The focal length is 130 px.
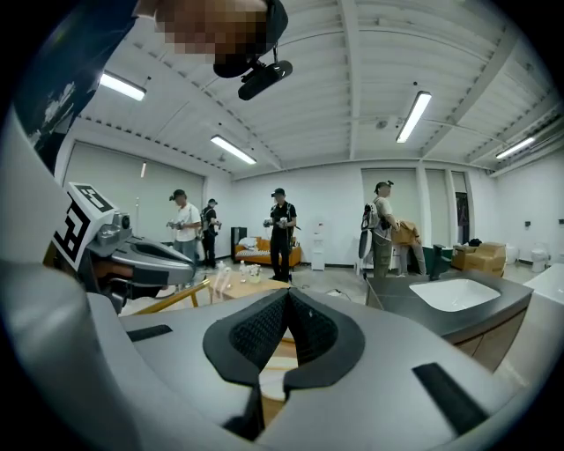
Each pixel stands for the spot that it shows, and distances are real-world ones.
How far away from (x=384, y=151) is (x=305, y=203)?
2.359 meters

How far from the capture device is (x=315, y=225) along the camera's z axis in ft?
10.133

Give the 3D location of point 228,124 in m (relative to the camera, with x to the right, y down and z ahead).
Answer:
(-0.962, -1.602, 1.732)

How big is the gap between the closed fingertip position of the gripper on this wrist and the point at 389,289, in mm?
635

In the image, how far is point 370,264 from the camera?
244.1cm

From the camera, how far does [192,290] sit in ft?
1.354

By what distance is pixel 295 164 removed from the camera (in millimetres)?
3343

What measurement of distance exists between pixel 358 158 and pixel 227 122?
2809mm

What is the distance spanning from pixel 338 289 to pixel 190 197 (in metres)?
4.045

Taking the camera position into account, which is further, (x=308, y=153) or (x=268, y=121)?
(x=308, y=153)

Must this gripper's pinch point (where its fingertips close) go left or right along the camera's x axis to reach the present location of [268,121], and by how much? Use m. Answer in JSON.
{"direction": "left", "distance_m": 0.349}

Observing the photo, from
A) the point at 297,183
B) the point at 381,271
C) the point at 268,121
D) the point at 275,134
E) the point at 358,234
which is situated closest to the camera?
the point at 381,271

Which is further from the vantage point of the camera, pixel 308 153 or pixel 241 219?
pixel 241 219

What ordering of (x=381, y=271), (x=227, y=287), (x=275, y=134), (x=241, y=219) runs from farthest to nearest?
1. (x=241, y=219)
2. (x=275, y=134)
3. (x=381, y=271)
4. (x=227, y=287)

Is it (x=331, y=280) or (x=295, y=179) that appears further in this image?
(x=295, y=179)

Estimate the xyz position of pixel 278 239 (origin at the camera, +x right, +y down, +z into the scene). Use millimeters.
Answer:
(-176, 229, 2127)

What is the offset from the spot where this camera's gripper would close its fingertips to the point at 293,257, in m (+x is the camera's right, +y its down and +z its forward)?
(0.120, 0.706, 2.933)

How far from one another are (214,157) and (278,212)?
8.347ft

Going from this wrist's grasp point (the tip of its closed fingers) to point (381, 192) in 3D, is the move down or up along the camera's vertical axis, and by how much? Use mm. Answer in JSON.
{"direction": "up", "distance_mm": 530}

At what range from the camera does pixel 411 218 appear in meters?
2.516

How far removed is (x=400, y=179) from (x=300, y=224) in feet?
9.209

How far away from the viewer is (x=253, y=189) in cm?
396.9

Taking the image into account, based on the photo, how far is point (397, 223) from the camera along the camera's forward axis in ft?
5.044

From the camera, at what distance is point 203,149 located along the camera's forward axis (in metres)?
2.572

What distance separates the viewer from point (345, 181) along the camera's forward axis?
3.047 m

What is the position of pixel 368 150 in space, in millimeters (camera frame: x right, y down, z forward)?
(1866, -1754, 2623)

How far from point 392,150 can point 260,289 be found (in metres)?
3.802
